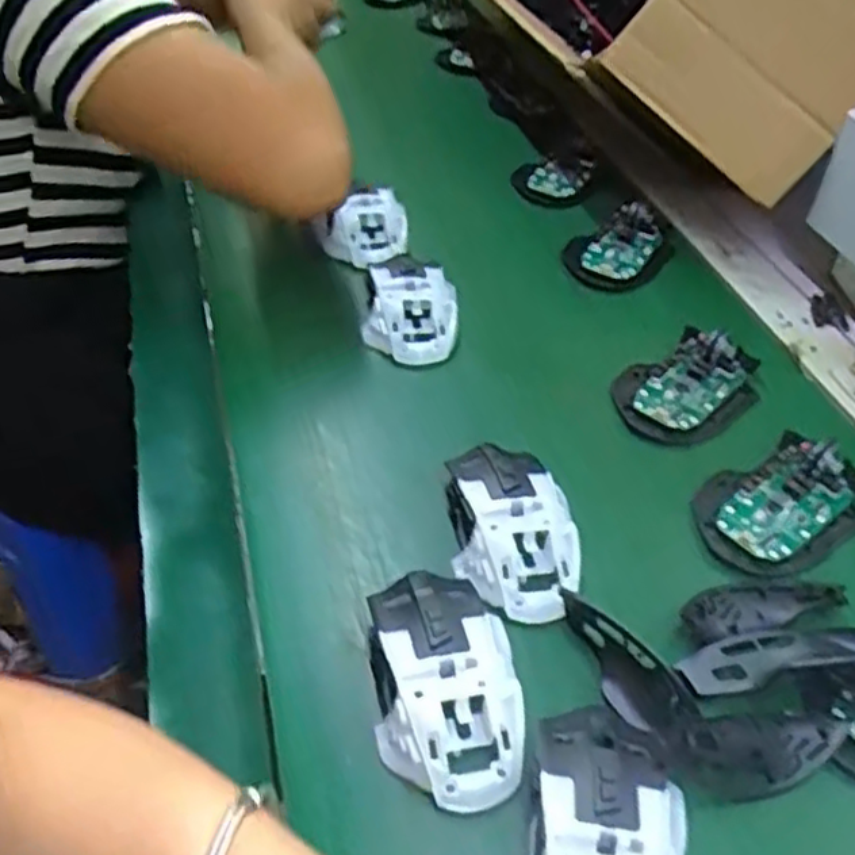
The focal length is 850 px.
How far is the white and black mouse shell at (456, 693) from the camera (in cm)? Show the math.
Edge pixels: (436, 574), (452, 814)
Actual size ≈ 11.2 cm
Apparent size = √((452 - 436)² + (814 - 574)²) = 241 px
Depth = focal length · actual size / apparent size = 850 · 11.2 / 241 = 39.5 cm
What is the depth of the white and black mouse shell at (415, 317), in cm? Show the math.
Edge pixels: (409, 255), (409, 367)
Actual size ≈ 7.9 cm
Apparent size = 367 - 255 = 112 px
Depth = focal length · actual size / apparent size = 850 · 7.9 / 112 = 60.0 cm
